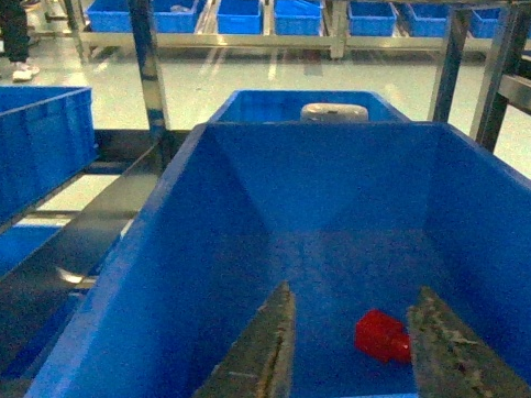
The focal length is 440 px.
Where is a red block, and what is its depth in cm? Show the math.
Pixel: (383, 336)
Edge pixels: (375, 359), (395, 319)
Apparent size = √((395 - 375)² + (359 - 319)²) = 45 px
Actual size ≈ 4.4 cm
Distance = focal length · actual size / apparent size = 440 · 4.4 / 45 = 43.0 cm
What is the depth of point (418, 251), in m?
0.633
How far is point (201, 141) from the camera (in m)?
0.553
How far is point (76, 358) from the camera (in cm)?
20.7
